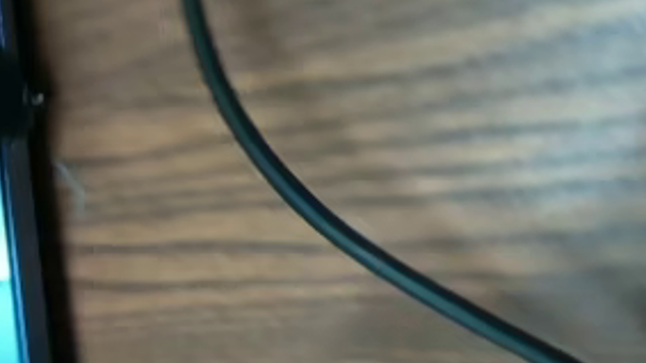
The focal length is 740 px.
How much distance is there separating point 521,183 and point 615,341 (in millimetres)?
36

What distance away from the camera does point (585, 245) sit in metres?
0.139

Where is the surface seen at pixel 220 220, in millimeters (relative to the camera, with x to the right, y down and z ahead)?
(-23, 9, 179)

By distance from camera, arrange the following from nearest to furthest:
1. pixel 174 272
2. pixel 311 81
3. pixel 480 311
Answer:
pixel 480 311 < pixel 311 81 < pixel 174 272

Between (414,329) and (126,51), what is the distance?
0.096 metres

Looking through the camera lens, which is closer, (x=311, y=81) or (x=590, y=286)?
(x=590, y=286)

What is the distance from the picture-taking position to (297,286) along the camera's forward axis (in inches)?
6.71

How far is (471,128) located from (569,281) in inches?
1.44

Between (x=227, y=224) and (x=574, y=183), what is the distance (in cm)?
8.1

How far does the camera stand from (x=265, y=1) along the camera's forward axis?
16.9 centimetres

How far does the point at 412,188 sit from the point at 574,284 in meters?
0.039

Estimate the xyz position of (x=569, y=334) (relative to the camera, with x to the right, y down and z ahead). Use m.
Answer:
(0.049, 0.031, 0.141)

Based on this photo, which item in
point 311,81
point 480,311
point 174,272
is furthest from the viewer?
point 174,272

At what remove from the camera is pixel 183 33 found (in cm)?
18.0

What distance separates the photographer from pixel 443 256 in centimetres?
15.3

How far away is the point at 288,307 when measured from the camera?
0.565 ft

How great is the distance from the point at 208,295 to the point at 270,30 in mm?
64

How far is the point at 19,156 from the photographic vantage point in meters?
0.197

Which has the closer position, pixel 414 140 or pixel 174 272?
pixel 414 140

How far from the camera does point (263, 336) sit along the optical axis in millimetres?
176

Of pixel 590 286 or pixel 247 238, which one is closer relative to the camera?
pixel 590 286

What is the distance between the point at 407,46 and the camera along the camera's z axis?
154mm

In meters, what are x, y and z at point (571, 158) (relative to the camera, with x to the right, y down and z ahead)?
(0.048, -0.005, 0.139)
